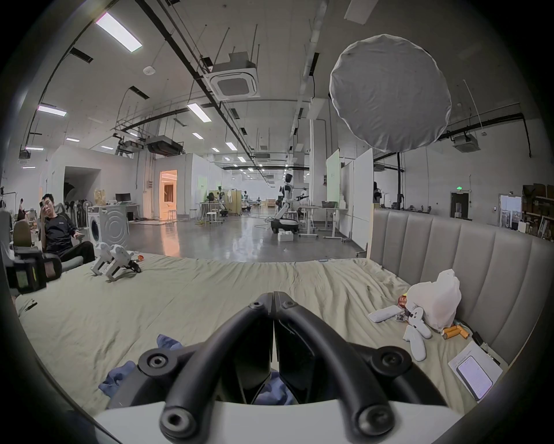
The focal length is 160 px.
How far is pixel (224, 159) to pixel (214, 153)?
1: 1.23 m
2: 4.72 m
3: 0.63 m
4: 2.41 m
3: 0.63 m
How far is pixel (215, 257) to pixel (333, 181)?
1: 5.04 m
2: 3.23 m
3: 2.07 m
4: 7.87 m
2: 3.23 m
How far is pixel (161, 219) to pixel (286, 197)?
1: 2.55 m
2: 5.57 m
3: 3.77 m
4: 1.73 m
2: 5.57 m
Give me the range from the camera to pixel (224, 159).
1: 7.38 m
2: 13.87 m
1: 7.38 m
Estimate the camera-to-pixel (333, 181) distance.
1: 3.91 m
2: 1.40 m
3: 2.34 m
1: 3.91 m
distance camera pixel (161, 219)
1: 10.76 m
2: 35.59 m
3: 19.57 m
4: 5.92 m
4: 5.92 m
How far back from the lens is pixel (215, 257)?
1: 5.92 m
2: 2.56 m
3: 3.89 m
2: 2.56 m
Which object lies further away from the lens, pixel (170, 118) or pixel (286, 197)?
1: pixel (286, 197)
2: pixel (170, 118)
2: pixel (170, 118)
